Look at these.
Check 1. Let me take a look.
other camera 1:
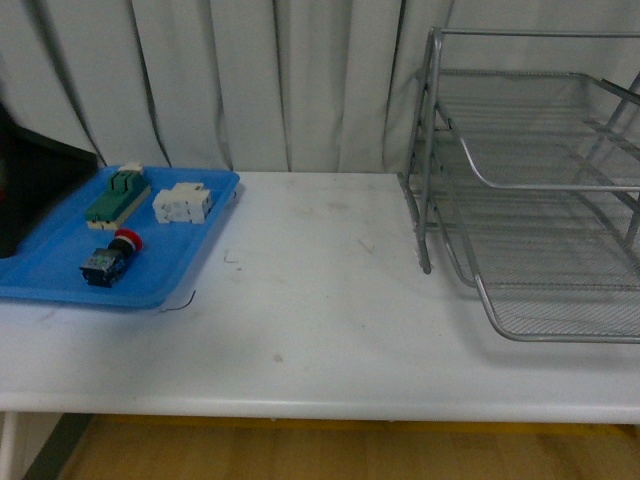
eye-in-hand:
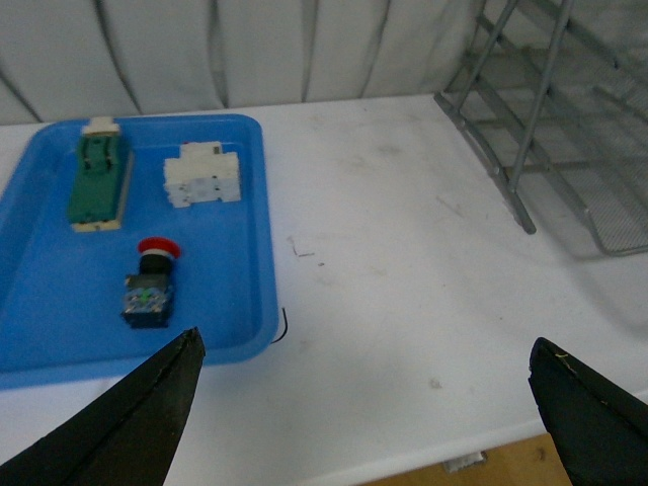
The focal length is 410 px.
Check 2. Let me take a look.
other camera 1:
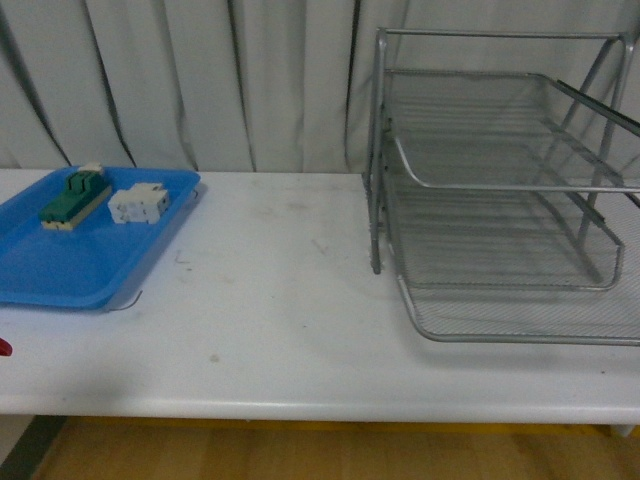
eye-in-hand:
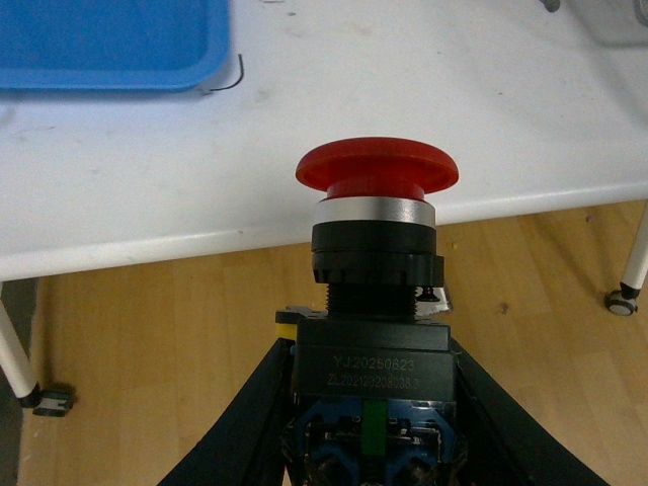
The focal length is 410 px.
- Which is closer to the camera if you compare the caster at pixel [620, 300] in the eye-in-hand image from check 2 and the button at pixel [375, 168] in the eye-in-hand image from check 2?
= button
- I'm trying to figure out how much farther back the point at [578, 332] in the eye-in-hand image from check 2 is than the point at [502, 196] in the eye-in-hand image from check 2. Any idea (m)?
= 0.748
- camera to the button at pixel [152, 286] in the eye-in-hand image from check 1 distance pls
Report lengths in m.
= 0.340
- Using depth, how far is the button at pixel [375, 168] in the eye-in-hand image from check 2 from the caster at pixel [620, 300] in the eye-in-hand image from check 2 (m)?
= 1.291
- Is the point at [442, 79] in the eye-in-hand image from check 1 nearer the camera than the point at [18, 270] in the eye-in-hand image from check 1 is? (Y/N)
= N
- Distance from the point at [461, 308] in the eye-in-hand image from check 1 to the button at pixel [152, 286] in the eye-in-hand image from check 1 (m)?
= 0.281
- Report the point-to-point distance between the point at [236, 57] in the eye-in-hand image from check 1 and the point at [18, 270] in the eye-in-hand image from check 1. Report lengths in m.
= 0.332
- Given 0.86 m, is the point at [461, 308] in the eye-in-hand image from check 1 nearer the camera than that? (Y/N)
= Y
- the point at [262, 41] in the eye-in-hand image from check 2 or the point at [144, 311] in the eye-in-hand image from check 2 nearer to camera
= point at [262, 41] in the eye-in-hand image from check 2
